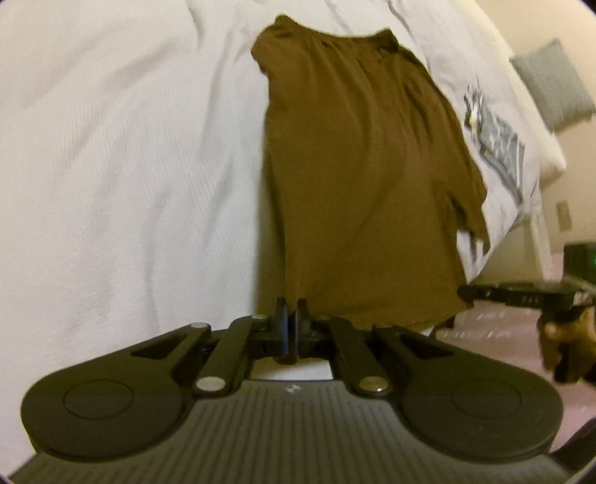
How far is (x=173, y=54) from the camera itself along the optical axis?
0.742ft

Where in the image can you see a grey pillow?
(551, 86)

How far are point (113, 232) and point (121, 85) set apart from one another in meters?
0.145

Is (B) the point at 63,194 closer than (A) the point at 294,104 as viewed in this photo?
Yes

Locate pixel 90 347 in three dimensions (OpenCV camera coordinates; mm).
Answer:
(-148, 77, 147)

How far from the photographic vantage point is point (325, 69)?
29.2 cm

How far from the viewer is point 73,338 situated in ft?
0.463

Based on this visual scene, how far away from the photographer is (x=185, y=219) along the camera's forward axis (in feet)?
0.691

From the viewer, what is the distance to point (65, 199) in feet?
0.515

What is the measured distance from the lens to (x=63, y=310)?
0.142 metres

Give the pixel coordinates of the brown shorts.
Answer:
(358,179)

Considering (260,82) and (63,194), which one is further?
(260,82)

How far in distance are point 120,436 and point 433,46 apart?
2.577ft

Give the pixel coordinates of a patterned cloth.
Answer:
(495, 142)

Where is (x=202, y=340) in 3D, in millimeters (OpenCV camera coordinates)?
(-32, 34, 86)

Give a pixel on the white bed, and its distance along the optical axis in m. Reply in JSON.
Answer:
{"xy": [112, 149], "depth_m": 0.185}

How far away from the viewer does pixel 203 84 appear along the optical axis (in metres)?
0.238

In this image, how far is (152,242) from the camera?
19.4 centimetres

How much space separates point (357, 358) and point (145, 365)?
6.0 centimetres

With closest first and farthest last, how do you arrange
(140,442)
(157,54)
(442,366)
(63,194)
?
(140,442)
(442,366)
(63,194)
(157,54)

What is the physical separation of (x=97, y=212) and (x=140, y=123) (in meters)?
0.090
